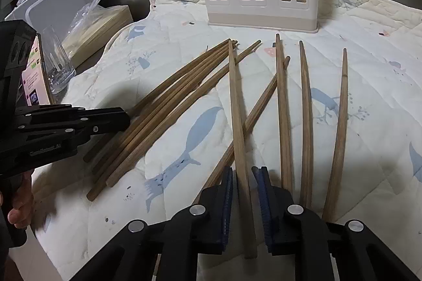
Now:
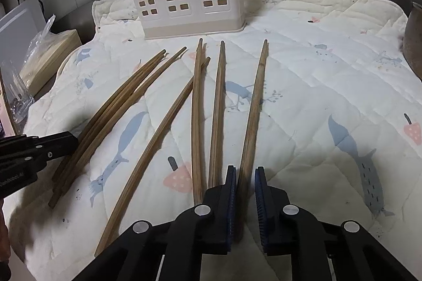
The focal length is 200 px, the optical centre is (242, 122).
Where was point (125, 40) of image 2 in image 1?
[186, 22]
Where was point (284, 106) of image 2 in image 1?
[370, 126]
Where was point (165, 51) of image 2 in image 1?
[234, 41]
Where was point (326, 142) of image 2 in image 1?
[407, 171]
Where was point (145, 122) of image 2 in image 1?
[220, 120]
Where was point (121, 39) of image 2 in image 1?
[181, 21]
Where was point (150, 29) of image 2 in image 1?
[216, 15]
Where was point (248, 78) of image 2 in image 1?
[332, 88]
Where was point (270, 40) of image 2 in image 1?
[348, 49]
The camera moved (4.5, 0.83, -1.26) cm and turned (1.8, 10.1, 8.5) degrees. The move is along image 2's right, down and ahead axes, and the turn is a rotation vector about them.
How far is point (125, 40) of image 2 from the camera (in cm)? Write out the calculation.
In image 1: (186, 22)
Lens distortion: too large to triangulate
Depth by eye ≈ 33.8 cm
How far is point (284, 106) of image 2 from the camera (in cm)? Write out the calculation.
In image 1: (370, 126)
Lens distortion: too large to triangulate
Depth by eye ≈ 17.5 cm
